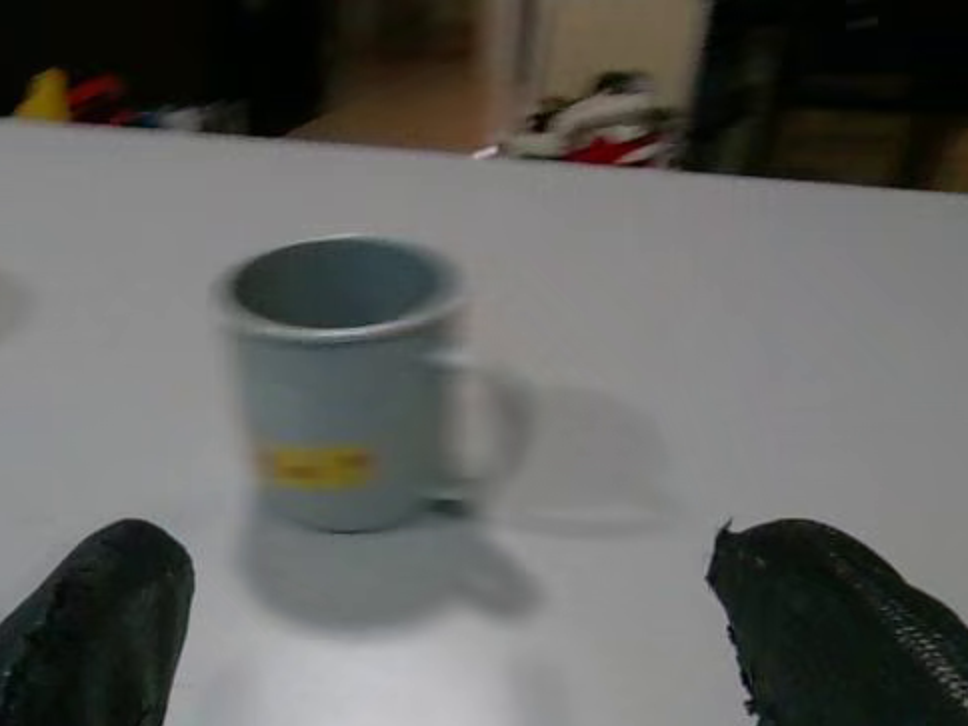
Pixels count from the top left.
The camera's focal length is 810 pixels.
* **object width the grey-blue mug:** 0.070 meters
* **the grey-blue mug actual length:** 0.105 meters
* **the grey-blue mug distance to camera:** 0.234 meters
